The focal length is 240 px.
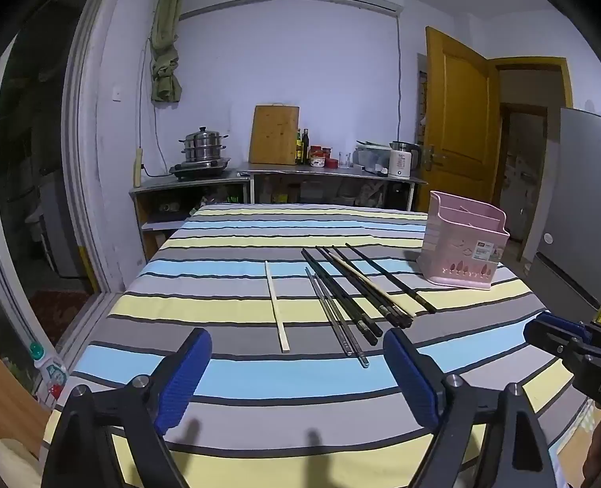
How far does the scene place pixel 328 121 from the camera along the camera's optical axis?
5.342 ft

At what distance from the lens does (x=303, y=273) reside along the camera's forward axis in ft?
1.237

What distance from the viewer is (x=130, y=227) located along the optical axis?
3.945 ft

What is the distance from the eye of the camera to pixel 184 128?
150.9 centimetres

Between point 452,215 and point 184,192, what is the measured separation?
148.1 cm

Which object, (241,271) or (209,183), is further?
(209,183)

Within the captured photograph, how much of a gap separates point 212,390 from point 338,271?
266 mm

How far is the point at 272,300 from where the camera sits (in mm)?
312

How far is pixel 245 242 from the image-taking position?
0.469 metres

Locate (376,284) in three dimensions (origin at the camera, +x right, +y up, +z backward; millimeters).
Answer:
(116, -61, -353)

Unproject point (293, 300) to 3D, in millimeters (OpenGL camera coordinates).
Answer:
(-9, -75, -315)

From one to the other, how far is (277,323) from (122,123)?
1.423 metres

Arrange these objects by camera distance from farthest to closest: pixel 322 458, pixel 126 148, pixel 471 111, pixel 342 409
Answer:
1. pixel 471 111
2. pixel 126 148
3. pixel 342 409
4. pixel 322 458

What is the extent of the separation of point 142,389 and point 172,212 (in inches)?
61.18

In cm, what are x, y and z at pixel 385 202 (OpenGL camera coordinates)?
(66.7, 33.7, -182.7)

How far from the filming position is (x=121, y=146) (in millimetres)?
999

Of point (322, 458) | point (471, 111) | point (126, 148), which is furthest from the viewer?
point (471, 111)

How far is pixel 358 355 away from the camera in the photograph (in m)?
0.227

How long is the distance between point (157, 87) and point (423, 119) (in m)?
1.896

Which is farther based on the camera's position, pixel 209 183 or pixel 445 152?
pixel 445 152

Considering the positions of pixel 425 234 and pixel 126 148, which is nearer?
pixel 425 234

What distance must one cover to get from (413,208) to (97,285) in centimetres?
217.1

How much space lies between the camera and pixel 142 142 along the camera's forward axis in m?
1.219
